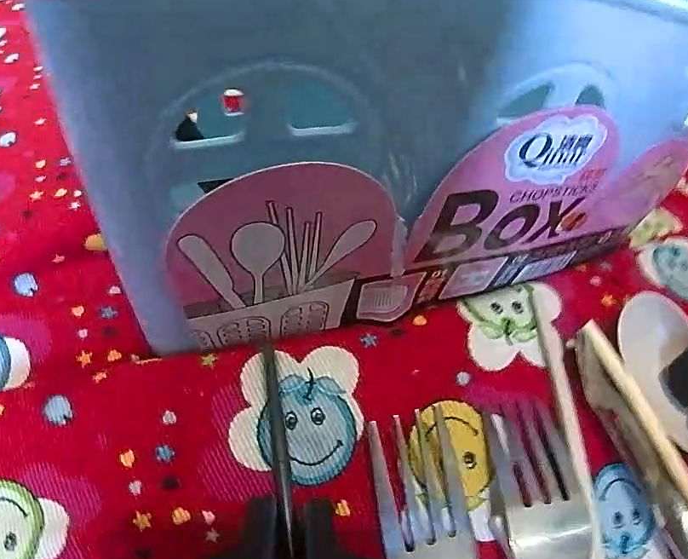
Out of the spot at pixel column 203, row 287 and the spot at pixel column 348, row 330, the one further from the camera is the spot at pixel column 348, row 330.
As far as I can tell, the thin black chopstick near column 274, row 425 is 12.9 centimetres from the camera.
Of the spot at pixel column 392, row 170 and the spot at pixel column 313, row 360, the more remote from the camera is the spot at pixel column 313, row 360.
In this image, the depth of the spot at pixel column 30, row 442 is roughly 11.6 centimetres.
The Euclidean distance from the thin black chopstick near column 274, row 425 to the spot at pixel column 62, row 429 measures 5.7 centimetres.
The photo places the spot at pixel column 3, row 140 at a depth of 17.7 centimetres.
